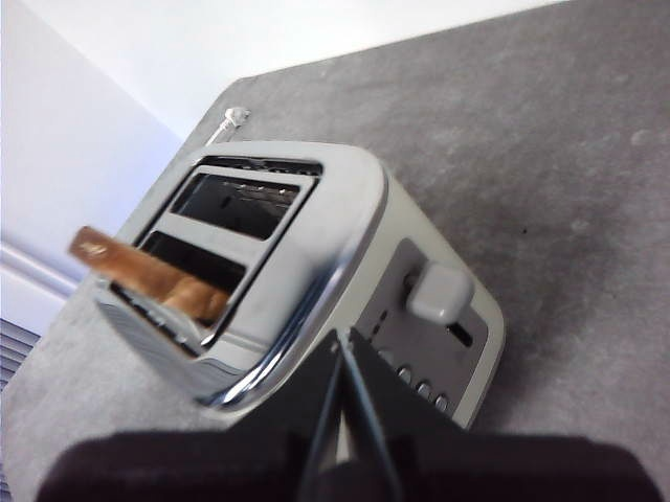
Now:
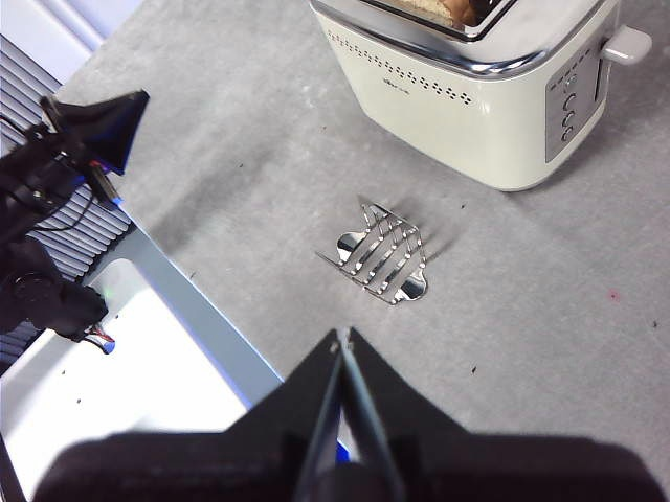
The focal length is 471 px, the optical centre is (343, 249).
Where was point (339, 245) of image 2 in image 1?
out of view
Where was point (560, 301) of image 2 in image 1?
out of view
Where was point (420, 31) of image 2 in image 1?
[159, 339]
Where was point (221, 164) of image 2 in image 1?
hidden
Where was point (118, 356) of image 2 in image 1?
out of view
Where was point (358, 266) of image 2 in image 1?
out of view
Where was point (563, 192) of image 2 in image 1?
hidden
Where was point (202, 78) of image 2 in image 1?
[116, 348]
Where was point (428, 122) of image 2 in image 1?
hidden
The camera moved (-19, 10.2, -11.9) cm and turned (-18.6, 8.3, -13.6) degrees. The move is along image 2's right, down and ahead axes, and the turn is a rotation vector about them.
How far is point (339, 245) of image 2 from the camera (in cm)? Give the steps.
Match in image 1: out of view, so can't triangulate
Depth ≈ 51.5 cm
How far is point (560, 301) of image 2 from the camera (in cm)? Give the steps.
Match in image 1: out of view, so can't triangulate
Depth ≈ 41.2 cm
